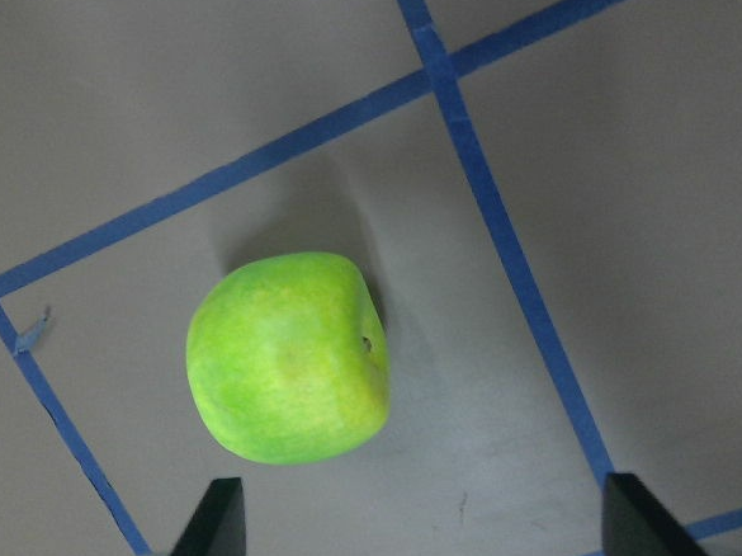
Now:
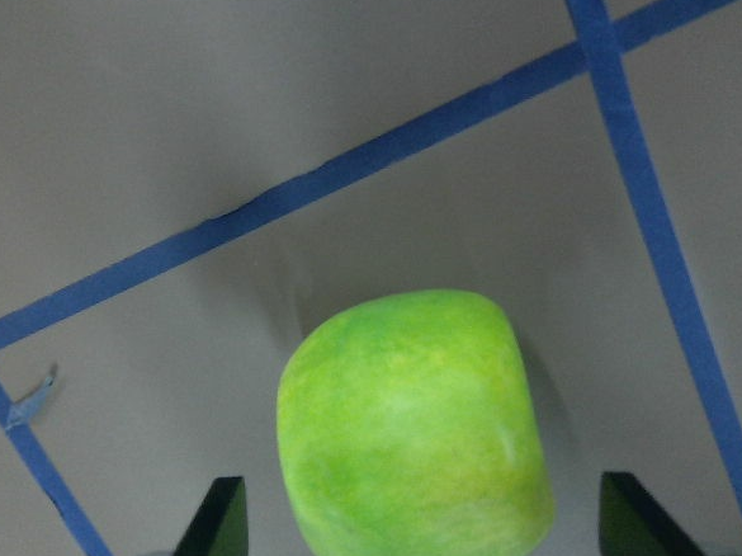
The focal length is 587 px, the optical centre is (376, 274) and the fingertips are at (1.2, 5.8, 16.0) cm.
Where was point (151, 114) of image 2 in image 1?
[114, 117]
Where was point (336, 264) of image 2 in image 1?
[256, 234]
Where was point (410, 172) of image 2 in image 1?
[306, 165]
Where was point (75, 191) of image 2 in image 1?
[61, 174]
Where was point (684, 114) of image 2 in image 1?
[511, 126]
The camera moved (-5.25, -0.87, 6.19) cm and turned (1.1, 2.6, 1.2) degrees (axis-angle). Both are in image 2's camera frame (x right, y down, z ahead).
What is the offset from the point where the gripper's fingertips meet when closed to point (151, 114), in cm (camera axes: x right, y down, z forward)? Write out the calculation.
Same point in image 1: (114, 117)
Lens distortion: small
Without the rotation = (114, 117) rotated by (-1.1, -2.6, -1.2) degrees = (80, 132)
Shift in x = 80 − 151 = -71 px
Pixels from centre = 80 − 376 = -296 px
Depth = (focal length × move right − pixels from centre × move ahead) / shift = (587 × (-5.25) − (-296) × 6.19) / (-71) = (-3081.75 − (-1832.24)) / (-71) = -1249.51 / (-71) = 17.6 cm
Right of the camera = (x − centre x) × depth / focal length = (151 − 376) × 17.6 / 587 = -6.7 cm
Down from the camera = (y − centre y) × depth / focal length = (114 − 274) × 17.6 / 587 = -4.8 cm
From the fingertips = (right, down, depth) − fingertips = (-6.7, -4.8, 17.6) − (1.2, 5.8, 16.0) = (-7.9, -10.6, 1.6) cm
Is that point where the fingertips would close? no
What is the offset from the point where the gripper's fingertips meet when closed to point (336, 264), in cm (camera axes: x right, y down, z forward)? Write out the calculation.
Same point in image 1: (256, 234)
Lens distortion: small
Without the rotation = (256, 234) rotated by (-1.1, -2.6, -1.2) degrees = (227, 248)
Shift in x = 227 − 336 = -109 px
Pixels from centre = 227 − 376 = -149 px
Depth = (focal length × move right − pixels from centre × move ahead) / shift = (587 × (-5.25) − (-149) × 6.19) / (-109) = (-3081.75 − (-922.31)) / (-109) = -2159.44 / (-109) = 19.8 cm
Right of the camera = (x − centre x) × depth / focal length = (336 − 376) × 19.8 / 587 = -1.3 cm
Down from the camera = (y − centre y) × depth / focal length = (264 − 274) × 19.8 / 587 = -0.3 cm
From the fingertips = (right, down, depth) − fingertips = (-1.3, -0.3, 19.8) − (1.2, 5.8, 16.0) = (-2.5, -6.1, 3.8) cm
Is that point where the fingertips would close? no
